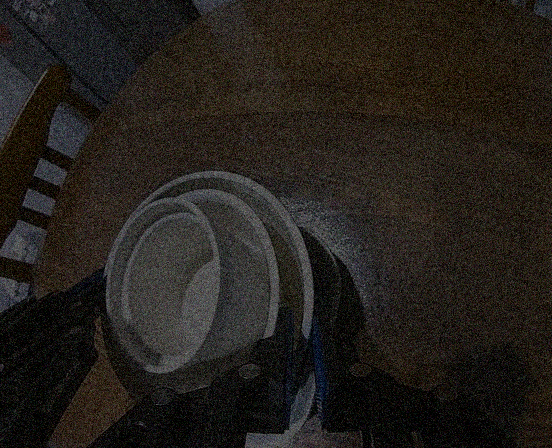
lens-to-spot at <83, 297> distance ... 13.4 cm
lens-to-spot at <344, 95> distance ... 23.6 cm
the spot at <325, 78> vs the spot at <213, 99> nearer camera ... the spot at <325, 78>
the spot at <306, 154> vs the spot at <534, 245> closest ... the spot at <534, 245>
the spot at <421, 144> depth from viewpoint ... 19.5 cm
